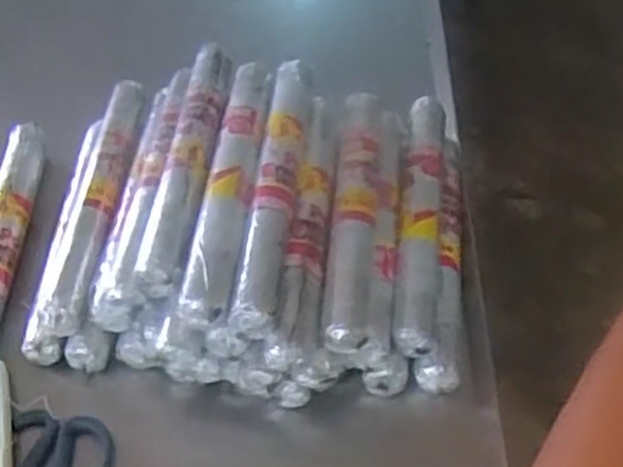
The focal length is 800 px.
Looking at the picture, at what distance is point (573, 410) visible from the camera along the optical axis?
386mm

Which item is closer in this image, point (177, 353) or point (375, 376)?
point (177, 353)

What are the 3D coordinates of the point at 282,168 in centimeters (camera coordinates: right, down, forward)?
(-2.4, -5.4, 66.2)

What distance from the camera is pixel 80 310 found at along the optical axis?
654 millimetres

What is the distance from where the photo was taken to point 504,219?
1.90 metres

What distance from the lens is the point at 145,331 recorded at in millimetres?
611

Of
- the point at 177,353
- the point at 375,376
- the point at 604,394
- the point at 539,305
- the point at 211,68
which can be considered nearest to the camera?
the point at 604,394

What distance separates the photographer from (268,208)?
617mm

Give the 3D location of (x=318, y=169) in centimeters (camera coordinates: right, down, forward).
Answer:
(0.6, -5.4, 68.5)

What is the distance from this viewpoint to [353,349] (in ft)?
1.94

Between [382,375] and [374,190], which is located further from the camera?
[374,190]

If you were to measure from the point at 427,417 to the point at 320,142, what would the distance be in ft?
0.83

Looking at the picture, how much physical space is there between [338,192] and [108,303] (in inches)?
8.25

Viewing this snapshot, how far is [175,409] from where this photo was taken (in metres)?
0.66

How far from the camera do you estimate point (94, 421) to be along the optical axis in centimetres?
62.7

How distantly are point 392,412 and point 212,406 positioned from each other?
0.492 ft

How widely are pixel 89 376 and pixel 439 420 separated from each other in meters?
0.29

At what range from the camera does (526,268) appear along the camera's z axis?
6.271 ft

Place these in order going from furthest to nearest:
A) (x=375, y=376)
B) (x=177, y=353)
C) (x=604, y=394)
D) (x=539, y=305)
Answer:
1. (x=539, y=305)
2. (x=375, y=376)
3. (x=177, y=353)
4. (x=604, y=394)

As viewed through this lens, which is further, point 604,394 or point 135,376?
point 135,376

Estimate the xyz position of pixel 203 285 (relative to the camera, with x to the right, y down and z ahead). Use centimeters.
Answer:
(-7.7, 3.7, 56.9)

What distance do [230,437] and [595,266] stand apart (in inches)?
59.18

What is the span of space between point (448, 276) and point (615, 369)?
0.998ft
